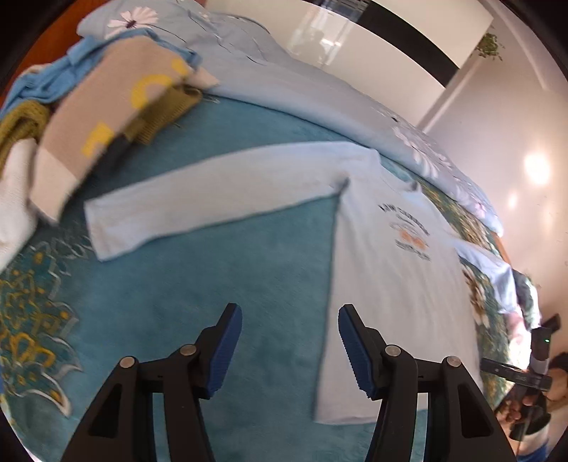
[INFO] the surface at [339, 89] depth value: 73 cm
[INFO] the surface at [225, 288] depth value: 18 cm
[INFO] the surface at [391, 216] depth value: 36 cm
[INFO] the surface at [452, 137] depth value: 219 cm
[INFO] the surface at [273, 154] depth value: 31 cm
